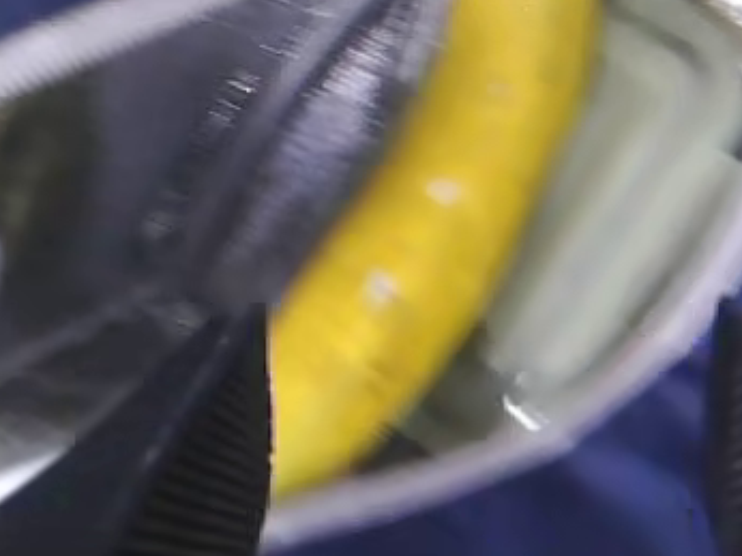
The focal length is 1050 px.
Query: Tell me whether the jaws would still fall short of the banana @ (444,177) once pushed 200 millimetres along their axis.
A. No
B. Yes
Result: A
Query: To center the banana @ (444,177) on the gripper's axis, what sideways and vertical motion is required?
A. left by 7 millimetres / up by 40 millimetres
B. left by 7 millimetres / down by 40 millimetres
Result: B
